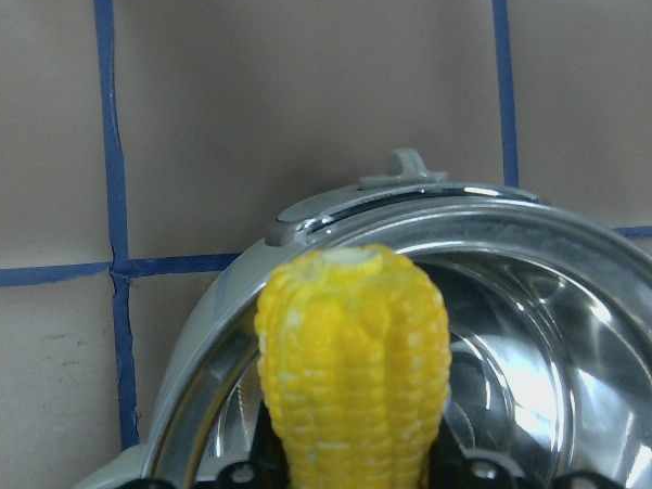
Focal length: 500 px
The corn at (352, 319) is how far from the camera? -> 121mm
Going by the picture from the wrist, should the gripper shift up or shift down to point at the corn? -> up
